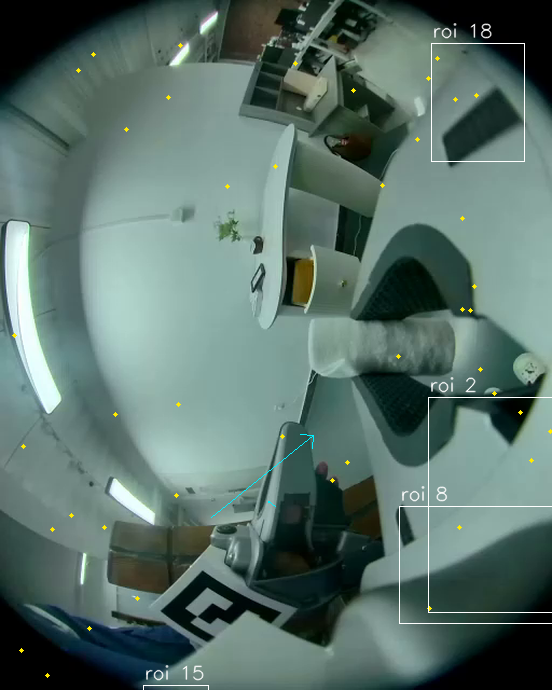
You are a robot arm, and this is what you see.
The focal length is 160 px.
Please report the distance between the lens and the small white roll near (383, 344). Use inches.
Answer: 3.3 inches.
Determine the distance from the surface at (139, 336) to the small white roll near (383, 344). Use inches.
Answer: 59.9 inches.
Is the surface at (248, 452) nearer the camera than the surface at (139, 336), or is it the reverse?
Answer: The surface at (139, 336).
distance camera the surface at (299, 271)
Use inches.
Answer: 31.9 inches.
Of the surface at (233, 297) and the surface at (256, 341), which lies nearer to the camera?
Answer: The surface at (233, 297).
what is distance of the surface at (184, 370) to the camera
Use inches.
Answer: 51.4 inches.
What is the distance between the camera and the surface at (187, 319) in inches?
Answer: 45.6 inches.
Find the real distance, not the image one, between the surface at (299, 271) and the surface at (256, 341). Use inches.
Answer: 29.2 inches.
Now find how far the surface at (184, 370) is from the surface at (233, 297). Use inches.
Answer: 29.8 inches.
